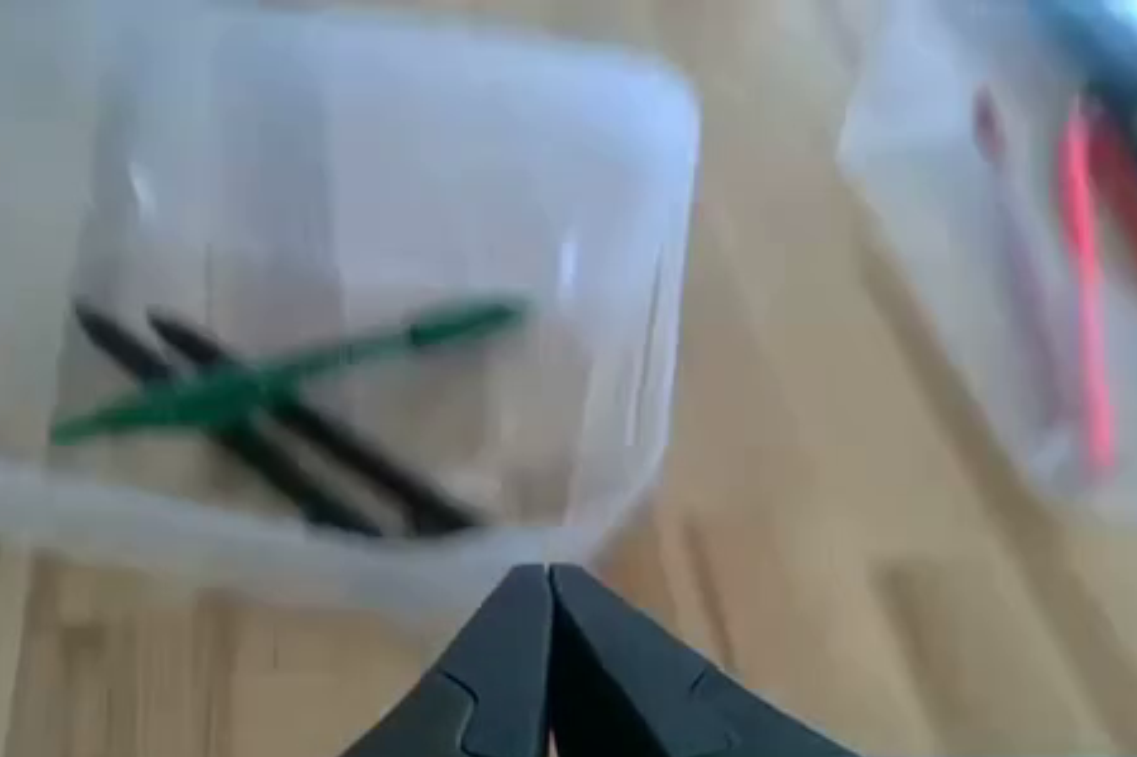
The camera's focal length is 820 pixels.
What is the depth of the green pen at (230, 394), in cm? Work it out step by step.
Real span ≈ 14.7 cm
Endpoints: (54, 442), (526, 315)
Span in the image = √((526 − 54)² + (442 − 315)²) = 489 px
Depth = focal length × real span / span in the image = 820 × 14.7 / 489 = 24.7 cm
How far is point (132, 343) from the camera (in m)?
0.254
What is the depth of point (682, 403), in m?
0.250
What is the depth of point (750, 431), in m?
0.246
